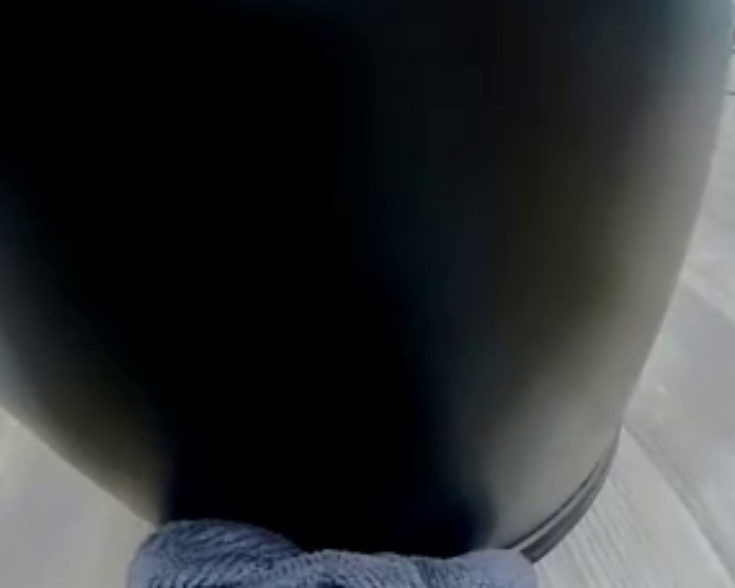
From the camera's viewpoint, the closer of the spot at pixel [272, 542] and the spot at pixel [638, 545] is the spot at pixel [272, 542].
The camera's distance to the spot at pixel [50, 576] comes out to 10.9 centimeters.
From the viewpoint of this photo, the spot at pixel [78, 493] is 14.7 centimeters away.
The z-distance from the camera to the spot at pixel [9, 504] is 14.8 centimeters.
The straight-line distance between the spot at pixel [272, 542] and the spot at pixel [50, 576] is 14.1 centimeters.
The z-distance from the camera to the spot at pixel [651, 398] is 14.0 centimeters.
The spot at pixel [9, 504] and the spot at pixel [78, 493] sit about 6.3 centimeters from each other.
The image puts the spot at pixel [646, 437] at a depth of 12.5 centimeters.
